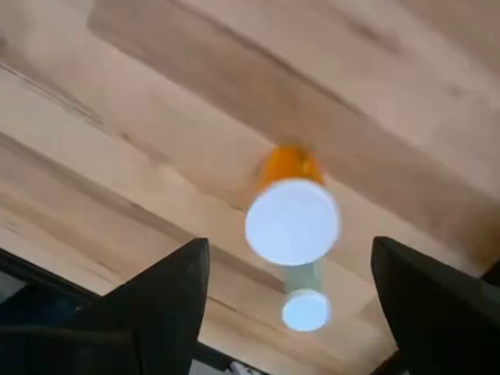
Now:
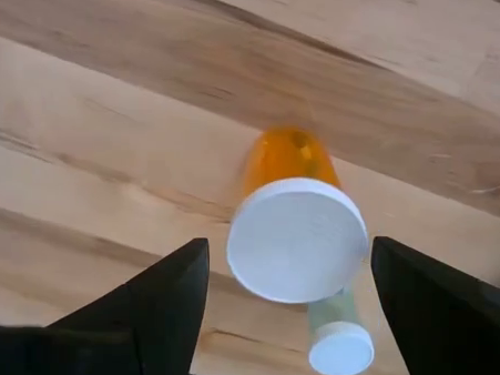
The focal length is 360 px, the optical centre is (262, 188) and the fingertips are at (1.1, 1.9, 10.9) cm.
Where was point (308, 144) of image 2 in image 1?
[309, 160]
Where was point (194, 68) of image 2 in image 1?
[239, 92]
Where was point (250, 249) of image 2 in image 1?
[263, 222]
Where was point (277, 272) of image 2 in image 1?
[276, 238]
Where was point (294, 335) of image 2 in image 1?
[264, 309]
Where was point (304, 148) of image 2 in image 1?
[306, 162]
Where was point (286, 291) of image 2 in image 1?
[279, 252]
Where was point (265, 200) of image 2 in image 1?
[279, 190]
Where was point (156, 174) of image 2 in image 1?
[192, 161]
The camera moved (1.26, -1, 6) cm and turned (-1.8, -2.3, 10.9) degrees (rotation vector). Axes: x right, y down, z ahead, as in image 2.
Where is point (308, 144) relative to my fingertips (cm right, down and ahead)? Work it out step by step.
In image 1: (309, 160)
Lens distortion: small
Without the rotation = (309, 160) rotated by (1.8, 2.3, -10.9) degrees = (317, 139)
Parallax in x = 317 - 308 = 9 px, too small to triangulate
Depth by eye ≈ 15.4 cm
Right of the camera = (x - centre x) × depth / focal length = (308 - 262) × 15.4 / 360 = 2.0 cm
Down from the camera = (y - centre y) × depth / focal length = (144 - 188) × 15.4 / 360 = -1.9 cm
From the fingertips = (right, down, depth) - fingertips = (2.0, -1.9, 15.4) - (1.1, 1.9, 10.9) = (0.9, -3.8, 4.5) cm
If I closed now, would that point be between the fingertips? no
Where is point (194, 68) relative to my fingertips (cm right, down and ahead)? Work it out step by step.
In image 1: (239, 92)
Lens distortion: small
Without the rotation = (239, 92) rotated by (1.8, 2.3, -10.9) degrees = (234, 85)
Parallax in x = 234 - 194 = 40 px
Pixels from centre = 234 - 262 = -28 px
Depth = (focal length × move right - pixels from centre × move ahead) / parallax = (360 × 1.26 - (-28) × 6) / 40 = (453.6 - (-168)) / 40 = 621.6 / 40 = 15.5 cm
Right of the camera = (x - centre x) × depth / focal length = (194 - 262) × 15.5 / 360 = -2.9 cm
Down from the camera = (y - centre y) × depth / focal length = (68 - 188) × 15.5 / 360 = -5.2 cm
From the fingertips = (right, down, depth) - fingertips = (-2.9, -5.2, 15.5) - (1.1, 1.9, 10.9) = (-4.0, -7.1, 4.6) cm
If I closed now, would that point be between the fingertips? no
